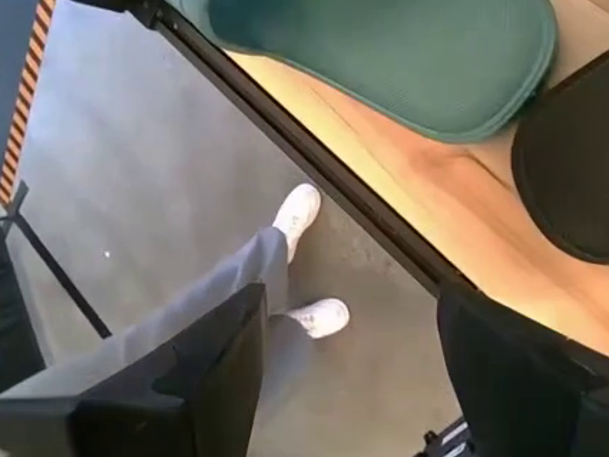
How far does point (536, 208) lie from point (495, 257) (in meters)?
0.036

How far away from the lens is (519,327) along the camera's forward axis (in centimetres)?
8.1

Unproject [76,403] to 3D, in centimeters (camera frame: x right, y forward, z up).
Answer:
(-1.8, 3.8, -1.4)

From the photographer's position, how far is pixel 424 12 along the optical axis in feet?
0.747

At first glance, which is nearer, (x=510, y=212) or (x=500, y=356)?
(x=500, y=356)

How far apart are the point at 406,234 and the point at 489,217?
0.048m

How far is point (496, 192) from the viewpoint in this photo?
0.790 feet

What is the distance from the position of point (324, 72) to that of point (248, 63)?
67mm

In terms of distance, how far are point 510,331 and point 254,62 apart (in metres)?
0.260

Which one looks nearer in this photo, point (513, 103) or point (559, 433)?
point (559, 433)

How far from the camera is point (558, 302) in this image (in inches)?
9.42

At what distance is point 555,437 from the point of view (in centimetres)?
6.4

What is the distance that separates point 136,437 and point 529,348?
0.057 meters

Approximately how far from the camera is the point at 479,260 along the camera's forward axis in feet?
0.831

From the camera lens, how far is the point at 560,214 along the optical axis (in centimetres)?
22.0

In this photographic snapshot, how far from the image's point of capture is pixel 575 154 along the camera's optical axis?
21.0 cm

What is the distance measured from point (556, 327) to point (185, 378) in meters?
0.233

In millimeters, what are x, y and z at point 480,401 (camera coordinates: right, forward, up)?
(32, 86, -32)

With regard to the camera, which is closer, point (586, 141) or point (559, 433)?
point (559, 433)

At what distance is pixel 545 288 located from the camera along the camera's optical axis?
0.241 meters

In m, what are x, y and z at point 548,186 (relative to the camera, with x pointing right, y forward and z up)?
(0.115, 0.220, 0.020)
